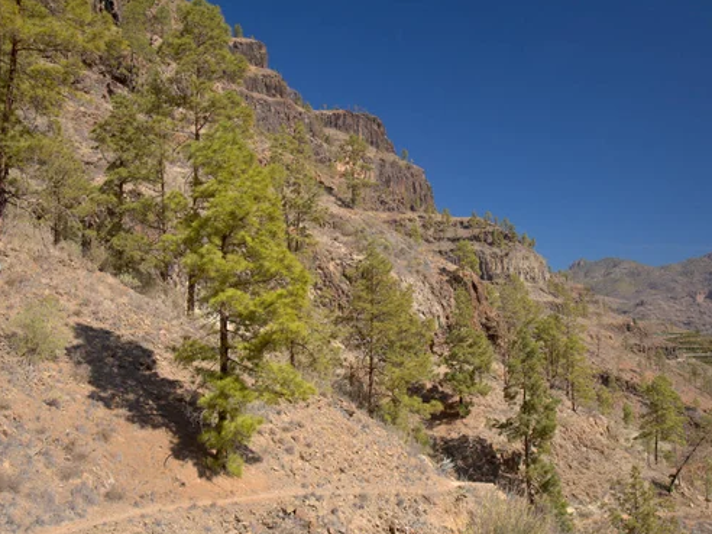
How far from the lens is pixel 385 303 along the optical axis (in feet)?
90.7

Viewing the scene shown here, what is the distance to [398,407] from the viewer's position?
1131 inches

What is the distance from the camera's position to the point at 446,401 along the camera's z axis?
129 ft

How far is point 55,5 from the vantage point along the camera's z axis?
15850mm

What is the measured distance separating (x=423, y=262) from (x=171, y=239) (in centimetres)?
4413

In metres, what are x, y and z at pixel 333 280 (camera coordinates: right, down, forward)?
(-1.76, 1.06, 39.55)

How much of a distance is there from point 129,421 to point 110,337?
349cm

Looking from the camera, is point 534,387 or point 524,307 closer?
point 534,387

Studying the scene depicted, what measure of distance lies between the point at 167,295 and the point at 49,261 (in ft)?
17.9

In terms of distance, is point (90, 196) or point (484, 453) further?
point (484, 453)

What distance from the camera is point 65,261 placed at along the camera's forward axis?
17.2 metres

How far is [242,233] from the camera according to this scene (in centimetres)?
1138

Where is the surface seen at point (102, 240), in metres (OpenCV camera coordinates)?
(-10.83, -1.11, 21.54)

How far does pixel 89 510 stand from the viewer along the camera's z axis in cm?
923

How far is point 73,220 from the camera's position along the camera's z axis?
2216cm

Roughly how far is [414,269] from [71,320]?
39579 mm

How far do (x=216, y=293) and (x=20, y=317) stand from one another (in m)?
5.03

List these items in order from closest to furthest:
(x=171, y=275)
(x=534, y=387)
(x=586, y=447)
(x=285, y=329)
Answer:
(x=285, y=329) < (x=171, y=275) < (x=534, y=387) < (x=586, y=447)

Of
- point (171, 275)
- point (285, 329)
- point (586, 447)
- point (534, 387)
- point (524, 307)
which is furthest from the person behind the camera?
point (524, 307)

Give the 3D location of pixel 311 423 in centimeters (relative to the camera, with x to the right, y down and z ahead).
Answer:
(-144, 518, 1623)

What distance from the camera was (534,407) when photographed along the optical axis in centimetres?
3088

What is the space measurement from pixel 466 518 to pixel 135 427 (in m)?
9.09
